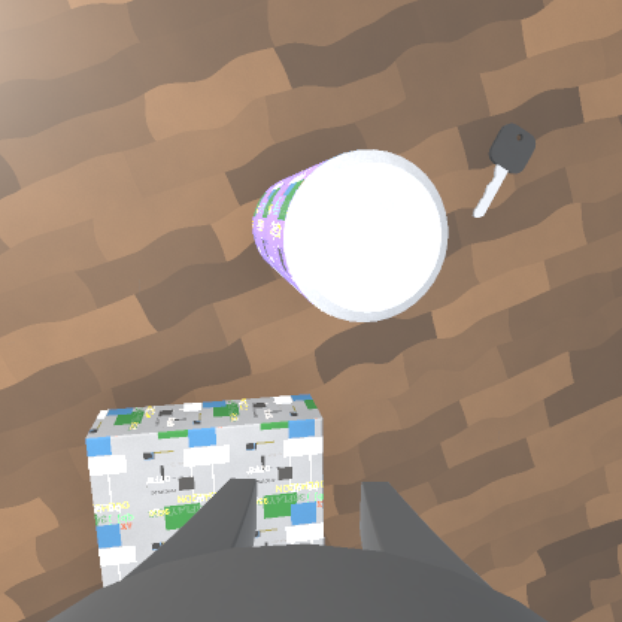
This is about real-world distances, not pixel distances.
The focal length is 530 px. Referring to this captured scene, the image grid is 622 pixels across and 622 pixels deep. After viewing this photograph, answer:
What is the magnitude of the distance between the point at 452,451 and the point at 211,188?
21.7cm

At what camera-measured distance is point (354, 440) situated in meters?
0.320

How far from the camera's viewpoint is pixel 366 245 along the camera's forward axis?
0.161 meters

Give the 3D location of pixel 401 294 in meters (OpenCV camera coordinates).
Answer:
(0.029, -0.005, 0.166)

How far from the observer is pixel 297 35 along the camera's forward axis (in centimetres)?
27.2

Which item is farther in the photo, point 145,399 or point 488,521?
point 488,521

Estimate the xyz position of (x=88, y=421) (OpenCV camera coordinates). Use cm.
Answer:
(-12.3, 6.1, 28.8)

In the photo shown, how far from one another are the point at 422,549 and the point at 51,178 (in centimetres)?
25.1

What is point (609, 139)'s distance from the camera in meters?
0.314

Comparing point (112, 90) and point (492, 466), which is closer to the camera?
point (112, 90)

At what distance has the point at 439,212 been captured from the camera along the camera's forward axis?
16.4 centimetres

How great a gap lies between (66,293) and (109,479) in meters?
0.098

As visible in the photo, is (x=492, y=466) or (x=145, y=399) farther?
(x=492, y=466)

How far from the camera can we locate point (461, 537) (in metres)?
0.347

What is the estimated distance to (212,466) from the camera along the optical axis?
26.5 cm

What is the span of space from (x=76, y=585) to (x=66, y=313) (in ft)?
0.535

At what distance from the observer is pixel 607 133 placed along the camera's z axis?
1.027 feet
